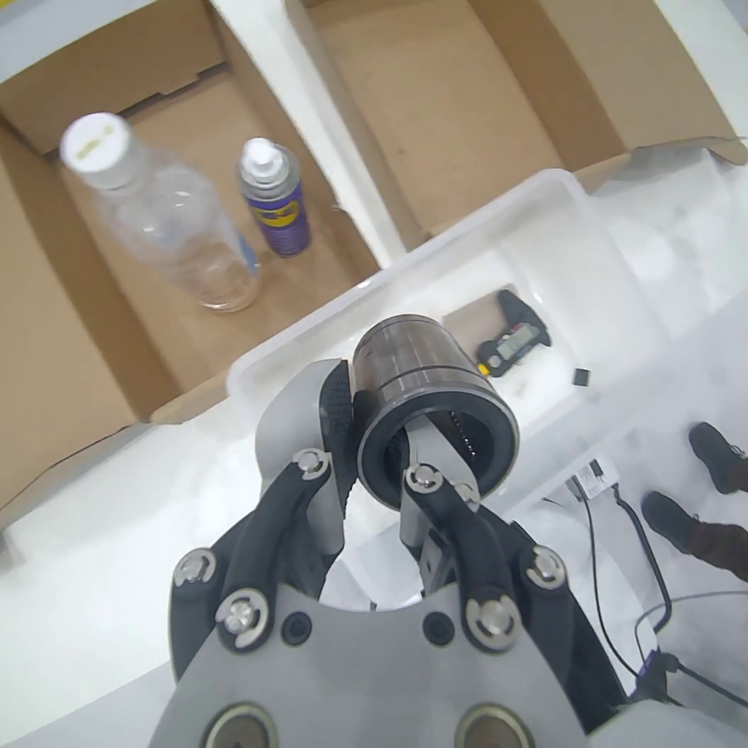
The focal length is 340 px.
How wide is the blue spray can near (275, 202), so I know how far to open the claw (meters)? Probably around 0.040 m.
Which sits further from the lens, the blue spray can near (275, 202) or the dark metal cylindrical bearing near (417, 375)? The more distant is the blue spray can.
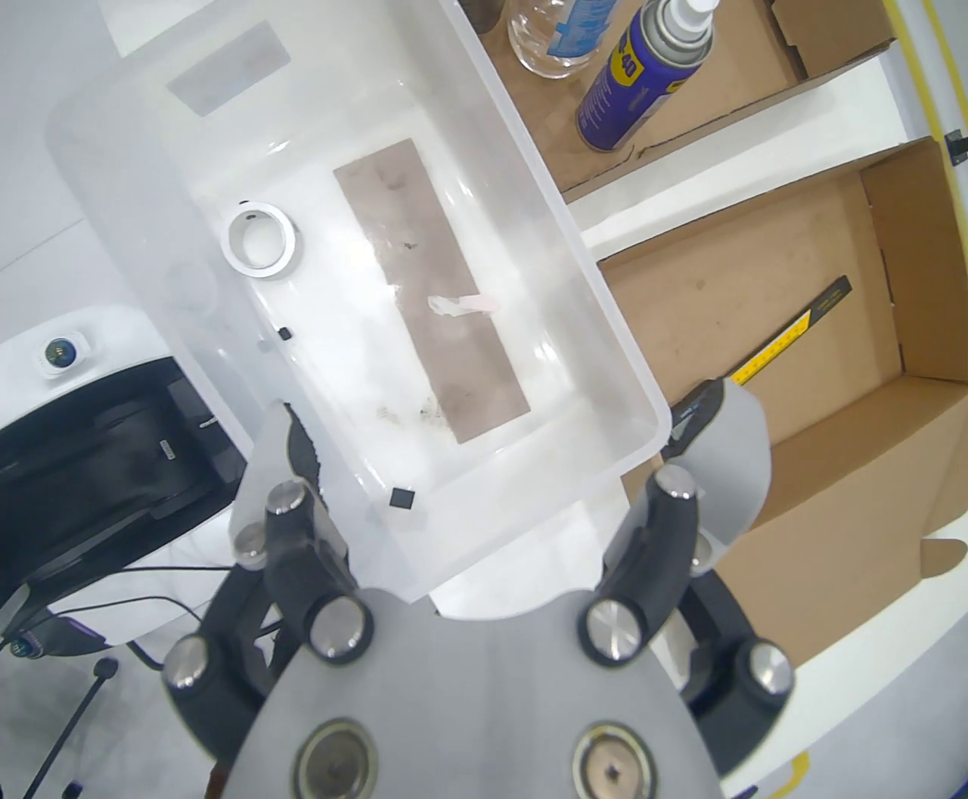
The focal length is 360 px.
How wide is the brown strip near (430, 227), so I know how far to open the claw (meters)? Probably around 0.059 m.
